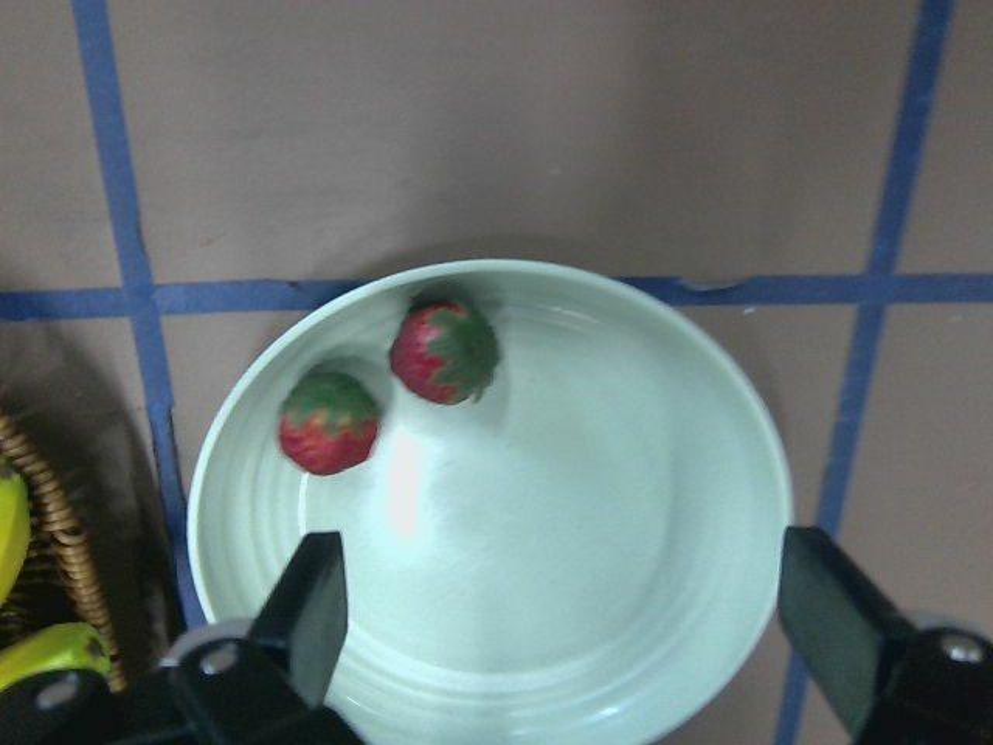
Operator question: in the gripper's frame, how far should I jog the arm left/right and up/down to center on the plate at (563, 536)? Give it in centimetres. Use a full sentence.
It's 0.6 cm to the right and 4.0 cm down in the gripper's frame.
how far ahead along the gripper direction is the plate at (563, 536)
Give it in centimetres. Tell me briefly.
The plate at (563, 536) is 9.1 cm ahead.
